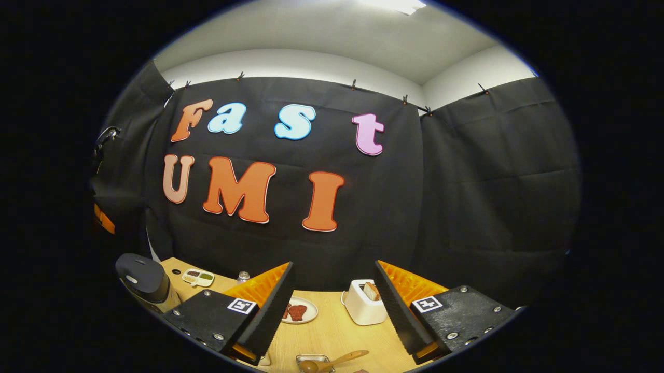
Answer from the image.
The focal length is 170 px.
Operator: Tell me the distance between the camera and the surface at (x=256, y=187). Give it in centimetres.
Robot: About 75.1 cm.
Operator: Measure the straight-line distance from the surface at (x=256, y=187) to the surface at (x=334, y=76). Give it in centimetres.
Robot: About 154.9 cm.
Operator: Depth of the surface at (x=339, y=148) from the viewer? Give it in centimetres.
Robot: About 86.4 cm.
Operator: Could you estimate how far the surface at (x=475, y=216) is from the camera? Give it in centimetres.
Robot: About 55.9 cm.
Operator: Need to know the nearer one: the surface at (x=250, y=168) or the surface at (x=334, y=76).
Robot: The surface at (x=250, y=168).
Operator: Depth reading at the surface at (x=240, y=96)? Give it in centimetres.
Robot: About 76.6 cm.
